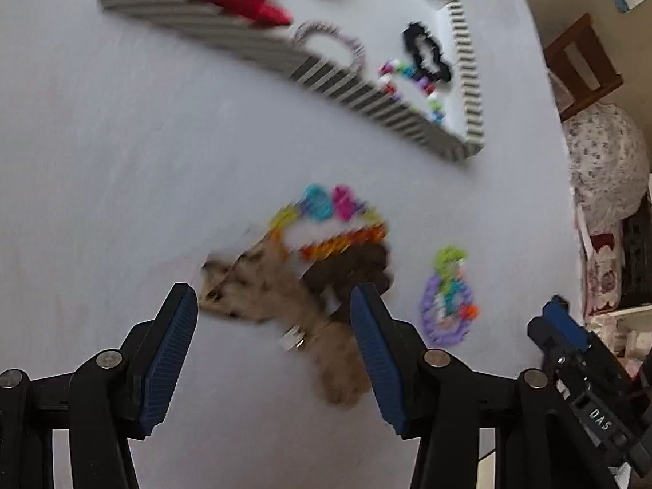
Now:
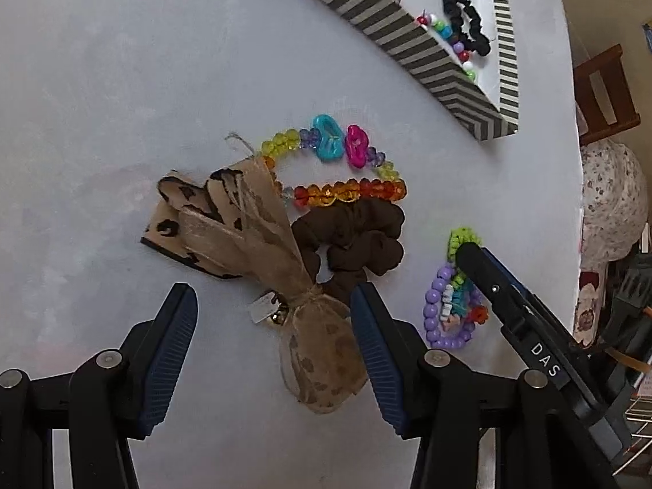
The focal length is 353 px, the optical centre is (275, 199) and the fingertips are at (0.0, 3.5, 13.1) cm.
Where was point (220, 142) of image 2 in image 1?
[237, 226]
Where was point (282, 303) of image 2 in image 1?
[305, 333]
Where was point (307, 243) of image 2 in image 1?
[314, 289]
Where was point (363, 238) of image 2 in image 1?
[357, 275]
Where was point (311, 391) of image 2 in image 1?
[334, 394]
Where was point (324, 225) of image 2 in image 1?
[324, 275]
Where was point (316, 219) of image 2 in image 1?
[317, 270]
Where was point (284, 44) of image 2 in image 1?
[272, 131]
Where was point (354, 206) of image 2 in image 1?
[346, 254]
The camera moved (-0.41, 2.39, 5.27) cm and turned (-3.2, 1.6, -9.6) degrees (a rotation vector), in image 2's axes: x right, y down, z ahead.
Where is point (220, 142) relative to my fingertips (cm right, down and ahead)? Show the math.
Match in image 1: (237, 226)
Lens distortion: small
Corrected for the turn = (237, 226) rotated by (3.2, -1.6, 9.6) degrees = (225, 199)
Parallax in y = 199 - 142 = 57 px
Pixels from centre = 199 - 199 = 0 px
Depth = (focal length * move down - pixels from centre * move ahead) / parallax = (353 * 2.39 - 0 * 5.27) / 57 = (843.67 - 0) / 57 = 843.67 / 57 = 14.8 cm
Right of the camera = (x - centre x) * depth / focal length = (220 - 275) * 14.8 / 353 = -2.3 cm
Down from the camera = (y - centre y) * depth / focal length = (142 - 199) * 14.8 / 353 = -2.4 cm
From the fingertips = (right, down, depth) - fingertips = (-2.3, -2.4, 14.8) - (0.0, 3.5, 13.1) = (-2.3, -5.9, 1.7) cm
Is that point where the fingertips would close? no
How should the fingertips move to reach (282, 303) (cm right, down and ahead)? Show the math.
Match in image 1: (305, 333)
Lens distortion: too large to triangulate
Estimated depth: about 14.2 cm
Right of the camera = (x - centre x) * depth / focal length = (282 - 275) * 14.2 / 353 = 0.3 cm
Down from the camera = (y - centre y) * depth / focal length = (303 - 199) * 14.2 / 353 = 4.2 cm
From the fingertips = (right, down, depth) - fingertips = (0.3, 4.2, 14.2) - (0.0, 3.5, 13.1) = (0.3, 0.7, 1.1) cm
Is that point where the fingertips would close? maybe
